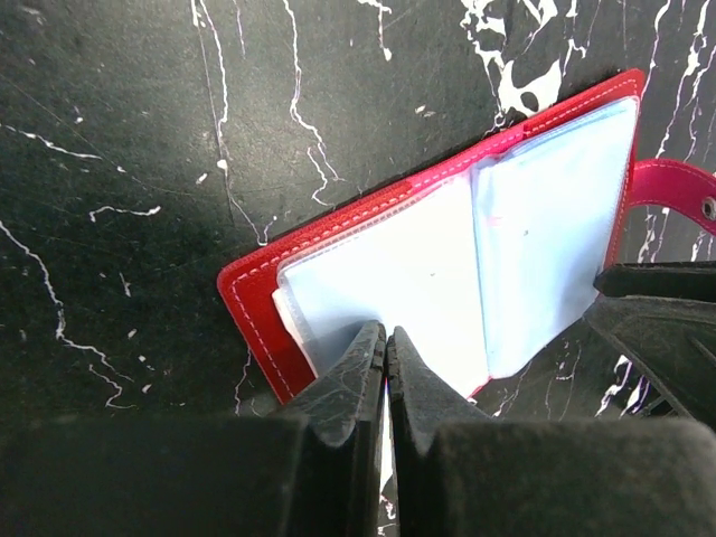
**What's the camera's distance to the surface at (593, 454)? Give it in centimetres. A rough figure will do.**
3

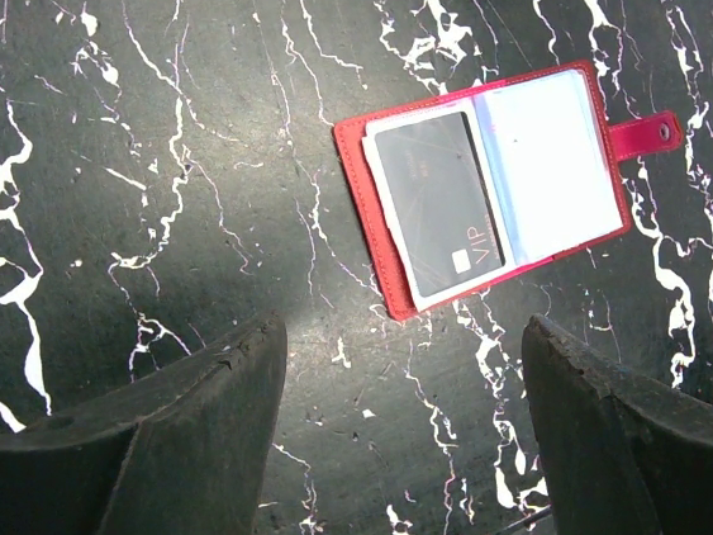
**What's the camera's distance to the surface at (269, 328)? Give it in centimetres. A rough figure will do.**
14

